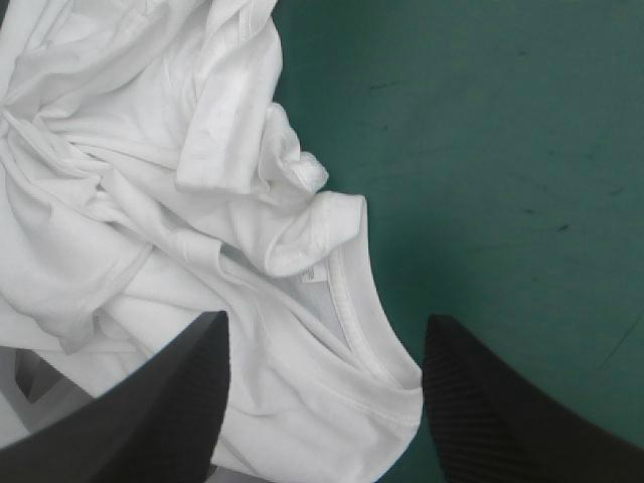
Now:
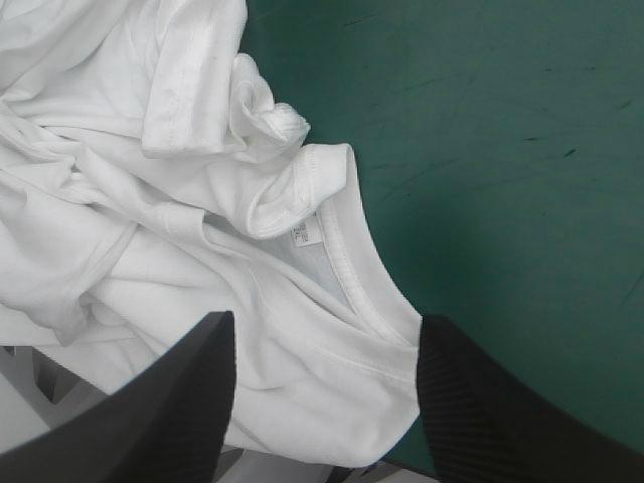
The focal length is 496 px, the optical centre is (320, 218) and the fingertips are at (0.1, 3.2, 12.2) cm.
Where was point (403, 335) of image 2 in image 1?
[395, 377]
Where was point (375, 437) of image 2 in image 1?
[360, 470]
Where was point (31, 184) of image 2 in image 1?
[57, 198]
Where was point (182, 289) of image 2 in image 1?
[189, 311]
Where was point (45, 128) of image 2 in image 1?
[75, 145]
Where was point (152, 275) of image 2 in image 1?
[162, 296]
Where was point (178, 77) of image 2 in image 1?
[214, 120]
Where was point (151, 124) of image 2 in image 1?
[186, 160]
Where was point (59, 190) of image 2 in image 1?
[84, 207]
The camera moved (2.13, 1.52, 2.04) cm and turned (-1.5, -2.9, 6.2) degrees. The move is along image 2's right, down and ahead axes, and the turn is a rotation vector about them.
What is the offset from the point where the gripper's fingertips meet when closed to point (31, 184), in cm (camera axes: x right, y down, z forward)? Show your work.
Match in image 1: (57, 198)
Lens distortion: small
Without the rotation = (57, 198) rotated by (1.5, 2.9, -6.2) degrees = (87, 212)
Parallax in x = 87 - 31 = 56 px
Pixels from centre = 87 - 320 = -233 px
Depth = (focal length × move right - pixels from centre × move ahead) / parallax = (496 × 2.13 - (-233) × 2.04) / 56 = (1056.48 - (-475.32)) / 56 = 1531.8 / 56 = 27.4 cm
Right of the camera ≈ -15.7 cm
Down from the camera ≈ -1.8 cm
From the fingertips = (right, down, depth) - fingertips = (-15.7, -1.8, 27.4) - (0.1, 3.2, 12.2) = (-15.8, -5.0, 15.2) cm
Would the fingertips close on that exact spot? no
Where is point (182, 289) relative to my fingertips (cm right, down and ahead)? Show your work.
Match in image 1: (189, 311)
Lens distortion: small
Without the rotation = (189, 311) rotated by (1.5, 2.9, -6.2) degrees = (226, 309)
Parallax in x = 226 - 182 = 44 px
Pixels from centre = 226 - 320 = -94 px
Depth = (focal length × move right - pixels from centre × move ahead) / parallax = (496 × 2.13 - (-94) × 2.04) / 44 = (1056.48 - (-191.76)) / 44 = 1248.24 / 44 = 28.4 cm
Right of the camera = (x - centre x) × depth / focal length = (182 - 320) × 28.4 / 496 = -7.9 cm
Down from the camera = (y - centre y) × depth / focal length = (289 - 218) × 28.4 / 496 = 4.1 cm
From the fingertips = (right, down, depth) - fingertips = (-7.9, 4.1, 28.4) - (0.1, 3.2, 12.2) = (-8.0, 0.9, 16.2) cm
Would the fingertips close on that exact spot? no
